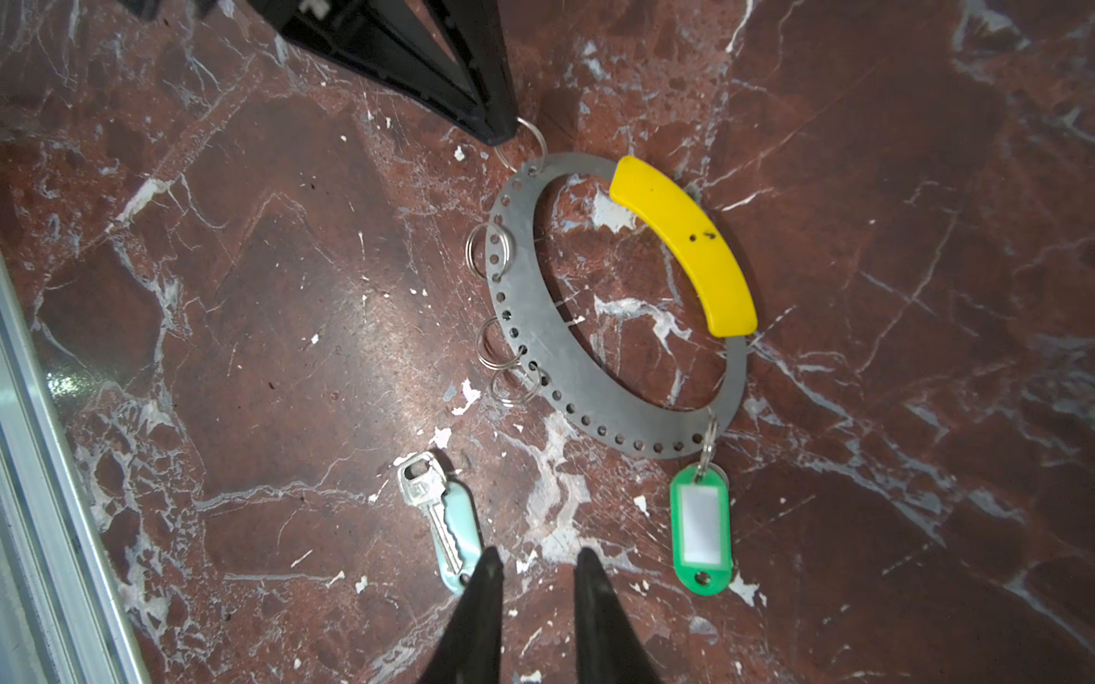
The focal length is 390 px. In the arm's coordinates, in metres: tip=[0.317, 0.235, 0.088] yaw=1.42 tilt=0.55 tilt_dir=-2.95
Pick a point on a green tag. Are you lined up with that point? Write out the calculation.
Green tag: at (700, 533)
Where the gripper would land: (564, 474)
Offset right in the image ≈ 0.055 m
Offset up in the image ≈ -0.019 m
Image right, in the arm's axes = (cos(yaw), sin(yaw)) = (cos(1.42), sin(1.42)) = (0.150, 0.989)
Image up, in the arm's axes = (-sin(yaw), cos(yaw)) = (-0.989, 0.150)
Move = offset right * image right + offset up * image up = 0.055 * (0.150, 0.989) + (-0.019) * (-0.989, 0.150) = (0.027, 0.052) m
Target = tip + move = (0.317, 0.235) + (0.027, 0.052) = (0.344, 0.287) m
Distance to move = sqrt(0.027^2 + 0.052^2) = 0.059 m
Lined up (within 0.02 m)? 0.059 >= 0.02, so no
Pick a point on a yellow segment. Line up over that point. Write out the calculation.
Yellow segment: at (688, 248)
Where the gripper would land: (564, 474)
Offset right in the image ≈ 0.052 m
Offset up in the image ≈ 0.089 m
Image right, in the arm's axes = (cos(yaw), sin(yaw)) = (cos(1.42), sin(1.42)) = (0.150, 0.989)
Image up, in the arm's axes = (-sin(yaw), cos(yaw)) = (-0.989, 0.150)
Move = offset right * image right + offset up * image up = 0.052 * (0.150, 0.989) + 0.089 * (-0.989, 0.150) = (-0.080, 0.065) m
Target = tip + move = (0.317, 0.235) + (-0.080, 0.065) = (0.237, 0.300) m
Distance to move = sqrt((-0.080)^2 + 0.065^2) = 0.103 m
Lined up to begin with (within 0.02 m)? 0.103 >= 0.02, so no
